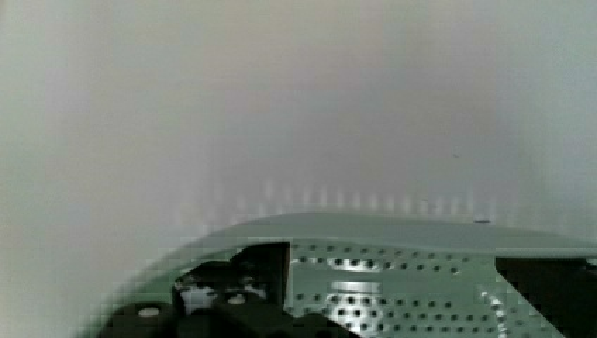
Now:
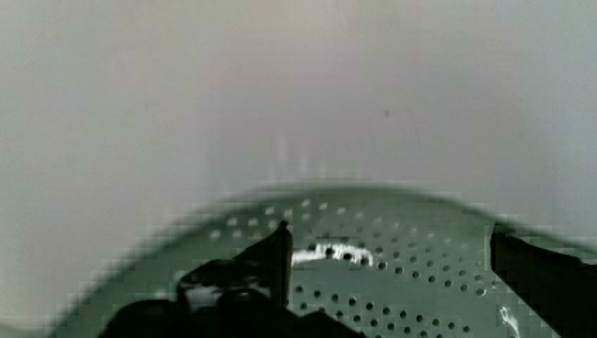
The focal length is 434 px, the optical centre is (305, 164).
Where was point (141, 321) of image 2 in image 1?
on the gripper
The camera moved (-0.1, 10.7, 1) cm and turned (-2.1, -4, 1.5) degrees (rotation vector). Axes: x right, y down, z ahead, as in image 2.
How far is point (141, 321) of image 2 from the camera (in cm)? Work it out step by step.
In image 1: it moves with the camera, so can't triangulate
Estimated depth ≈ 9.4 cm
